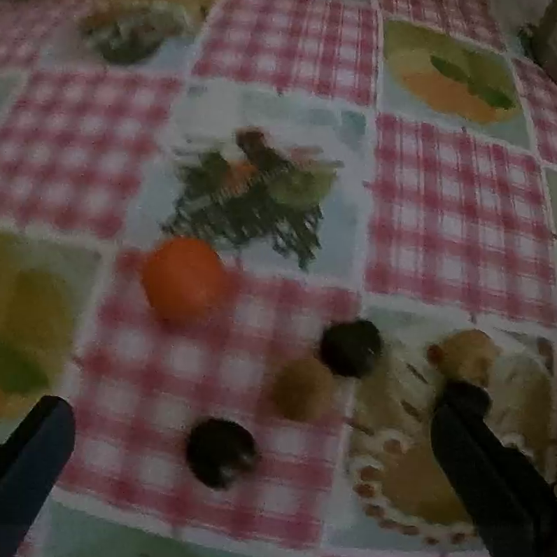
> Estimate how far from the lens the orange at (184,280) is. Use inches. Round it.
Somewhere near 7 in.
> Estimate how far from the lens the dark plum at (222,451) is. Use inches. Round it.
Somewhere near 6 in.
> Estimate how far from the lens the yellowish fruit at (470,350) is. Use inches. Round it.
Somewhere near 7 in.
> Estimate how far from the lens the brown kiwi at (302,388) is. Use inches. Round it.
Somewhere near 7 in.
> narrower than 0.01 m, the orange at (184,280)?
nope
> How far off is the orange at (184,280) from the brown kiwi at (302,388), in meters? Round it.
Roughly 0.07 m in a straight line.
